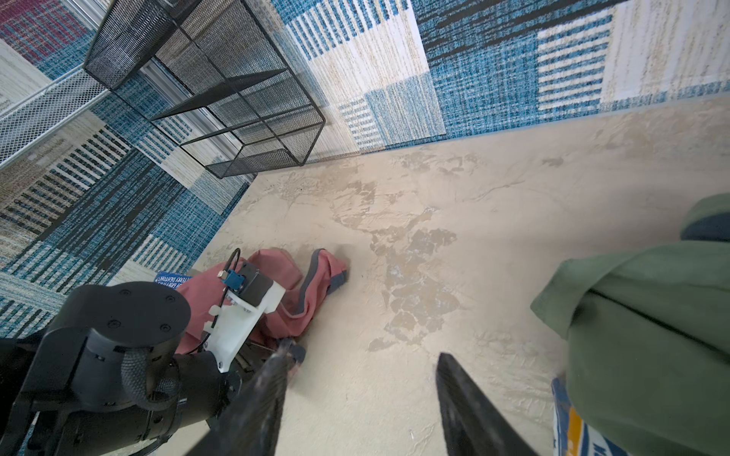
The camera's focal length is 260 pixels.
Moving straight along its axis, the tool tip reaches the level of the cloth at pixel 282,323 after 18.6 centimeters.
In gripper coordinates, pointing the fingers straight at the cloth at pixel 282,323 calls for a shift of 10.0 centimeters to the left and 17.3 centimeters down.
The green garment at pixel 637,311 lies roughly 14.1 centimeters from the fingertips.
